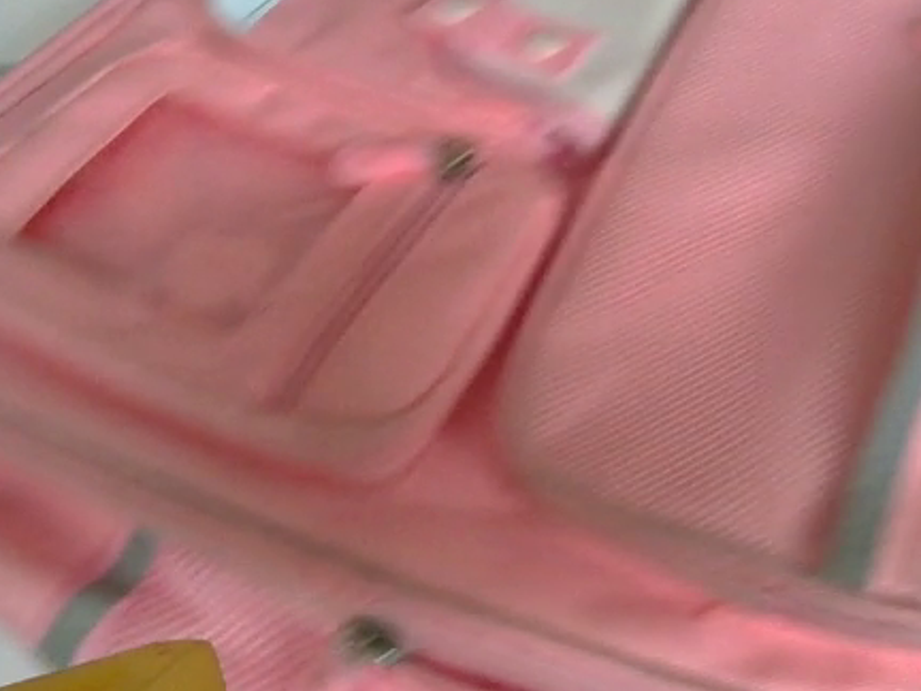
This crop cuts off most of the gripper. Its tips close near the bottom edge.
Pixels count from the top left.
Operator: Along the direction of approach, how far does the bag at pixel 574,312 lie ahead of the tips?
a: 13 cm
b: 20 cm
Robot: a: 13 cm
